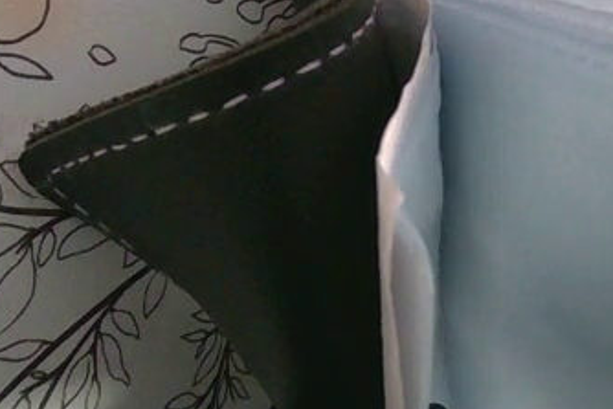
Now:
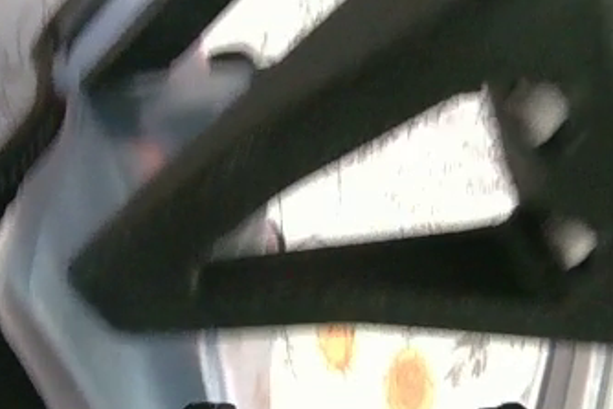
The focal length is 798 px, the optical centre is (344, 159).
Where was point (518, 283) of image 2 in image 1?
moved
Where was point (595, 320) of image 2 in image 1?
moved
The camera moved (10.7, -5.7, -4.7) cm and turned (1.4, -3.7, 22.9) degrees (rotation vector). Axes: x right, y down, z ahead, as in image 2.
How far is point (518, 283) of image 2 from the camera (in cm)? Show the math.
Same point in image 1: it moved, so can't triangulate
Depth by eye ≈ 10.6 cm
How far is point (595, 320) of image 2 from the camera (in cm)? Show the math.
Same point in image 1: it moved, so can't triangulate
Depth by eye ≈ 10.3 cm
